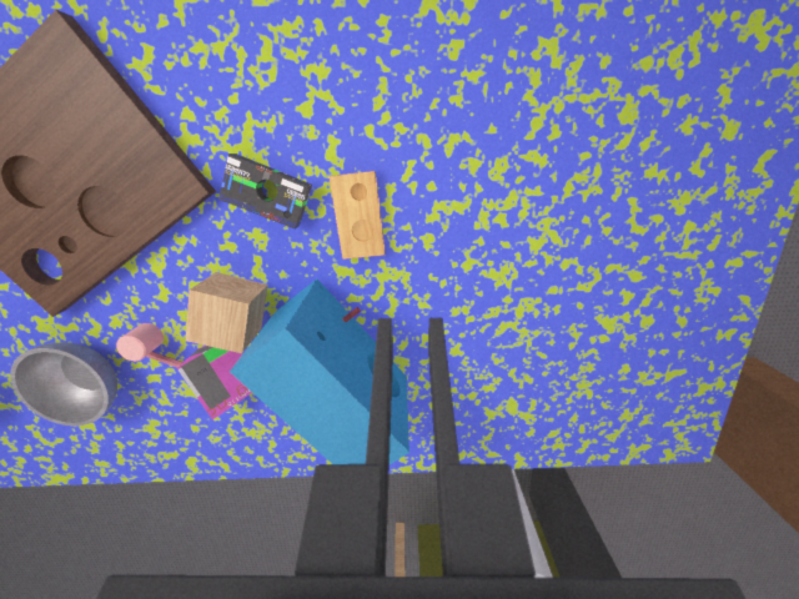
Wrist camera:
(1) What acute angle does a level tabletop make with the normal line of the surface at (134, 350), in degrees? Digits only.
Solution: 90
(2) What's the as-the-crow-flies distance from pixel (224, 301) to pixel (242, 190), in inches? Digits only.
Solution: 4
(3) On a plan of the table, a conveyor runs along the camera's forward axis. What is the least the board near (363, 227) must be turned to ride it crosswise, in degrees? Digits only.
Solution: 84
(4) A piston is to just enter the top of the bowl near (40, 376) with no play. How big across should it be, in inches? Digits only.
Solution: 3
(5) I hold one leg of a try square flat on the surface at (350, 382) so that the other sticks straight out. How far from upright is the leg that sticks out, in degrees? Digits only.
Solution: 89
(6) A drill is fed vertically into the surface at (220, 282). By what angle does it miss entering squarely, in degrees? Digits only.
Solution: 90
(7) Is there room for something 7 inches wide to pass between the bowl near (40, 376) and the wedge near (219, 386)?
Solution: No
